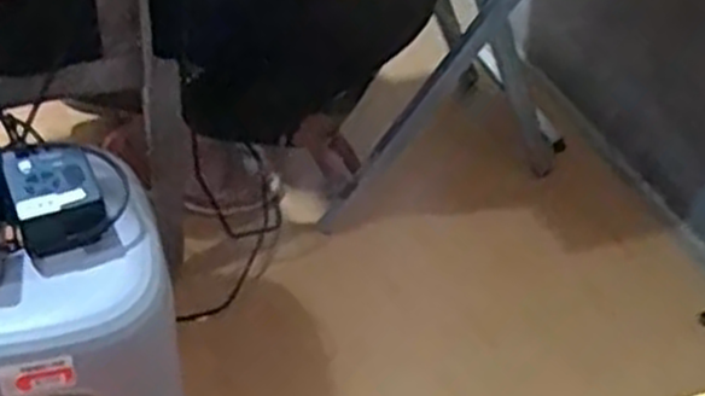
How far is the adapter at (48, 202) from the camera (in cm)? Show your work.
Edge pixels: (38, 148), (67, 251)
Real span ~ 9.4 cm
Apparent span = sqrt((67 - 38)**2 + (251 - 148)**2) = 107 px
Focal length ~ 950 px
Distance = focal length * real span / apparent span = 950 * 9.4 / 107 = 83.5 cm
